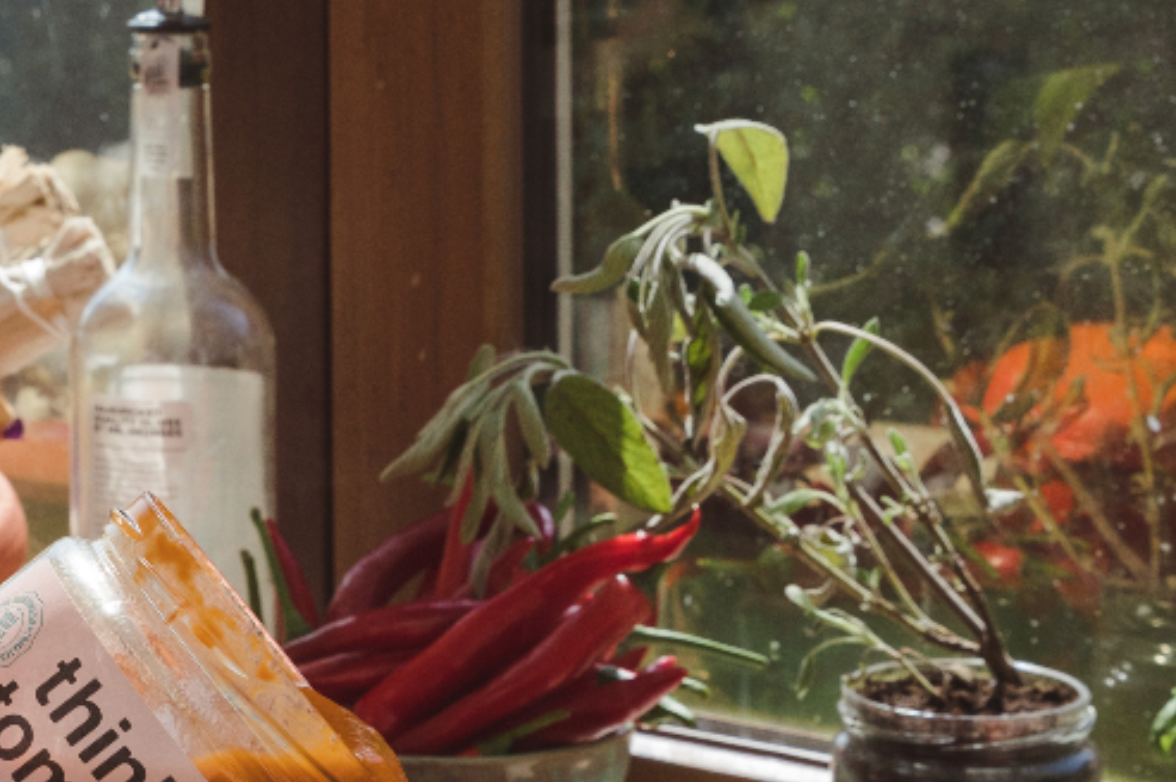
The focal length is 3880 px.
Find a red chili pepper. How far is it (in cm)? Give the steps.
Pixel: (514, 625)
Opposite edges: (366, 718), (695, 513)
Size in the image = sqrt((695 - 366)^2 + (718 - 513)^2) = 388 px
Real size ≈ 11.0 cm
Distance from the camera = focal length * real size / size in the image = 3880 * 11.0 / 388 = 110.0 cm
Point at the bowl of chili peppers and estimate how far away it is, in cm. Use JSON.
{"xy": [490, 687], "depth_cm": 110.1}
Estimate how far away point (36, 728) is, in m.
0.738
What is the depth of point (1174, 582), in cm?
118.6
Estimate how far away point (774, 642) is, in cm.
128.7
